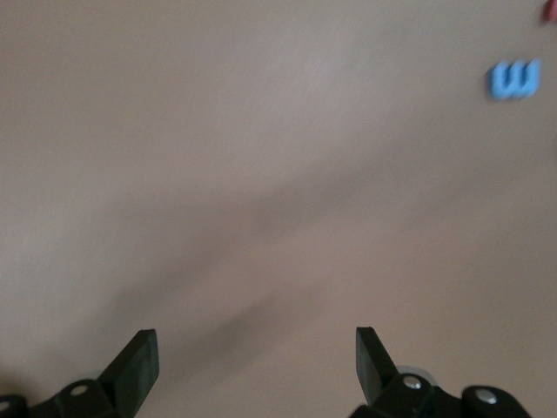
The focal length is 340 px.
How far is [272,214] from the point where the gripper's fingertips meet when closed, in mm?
114

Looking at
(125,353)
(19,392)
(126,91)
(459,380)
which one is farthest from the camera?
(459,380)

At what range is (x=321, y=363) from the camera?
28.7 centimetres

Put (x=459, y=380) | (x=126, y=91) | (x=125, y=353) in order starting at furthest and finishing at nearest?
1. (x=459, y=380)
2. (x=126, y=91)
3. (x=125, y=353)

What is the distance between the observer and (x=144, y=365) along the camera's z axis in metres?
0.133

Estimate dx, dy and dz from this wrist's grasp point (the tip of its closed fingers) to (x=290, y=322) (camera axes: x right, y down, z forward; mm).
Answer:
(19, 33, 114)

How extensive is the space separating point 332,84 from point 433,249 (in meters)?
0.160

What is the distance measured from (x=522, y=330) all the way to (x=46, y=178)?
41.9cm

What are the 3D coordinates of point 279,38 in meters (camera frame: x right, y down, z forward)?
(0.000, -0.125, 0.244)

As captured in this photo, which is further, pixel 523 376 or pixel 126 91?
pixel 523 376

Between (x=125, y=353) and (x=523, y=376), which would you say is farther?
(x=523, y=376)

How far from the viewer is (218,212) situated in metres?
0.257

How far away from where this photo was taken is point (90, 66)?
23.0 centimetres

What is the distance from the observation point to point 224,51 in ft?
0.788

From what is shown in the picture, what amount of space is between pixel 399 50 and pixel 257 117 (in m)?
0.122

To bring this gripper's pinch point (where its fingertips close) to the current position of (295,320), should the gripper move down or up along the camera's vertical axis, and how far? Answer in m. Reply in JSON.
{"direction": "down", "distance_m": 0.032}

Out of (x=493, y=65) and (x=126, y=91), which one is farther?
(x=493, y=65)

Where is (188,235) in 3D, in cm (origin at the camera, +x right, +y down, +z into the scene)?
(-7.0, 1.9, 25.6)

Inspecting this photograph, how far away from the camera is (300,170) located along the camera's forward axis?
26.0 cm

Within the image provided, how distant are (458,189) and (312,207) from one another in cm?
12.5

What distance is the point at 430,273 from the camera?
288mm

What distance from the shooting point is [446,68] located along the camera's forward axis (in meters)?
0.263

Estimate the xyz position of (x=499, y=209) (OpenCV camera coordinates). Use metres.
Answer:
(0.189, -0.001, 0.287)

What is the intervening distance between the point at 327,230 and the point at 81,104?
202mm

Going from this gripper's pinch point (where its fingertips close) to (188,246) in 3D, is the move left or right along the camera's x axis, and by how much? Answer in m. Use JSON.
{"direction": "left", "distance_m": 0.059}

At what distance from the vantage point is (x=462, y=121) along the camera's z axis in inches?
10.67

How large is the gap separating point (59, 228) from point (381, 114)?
256mm
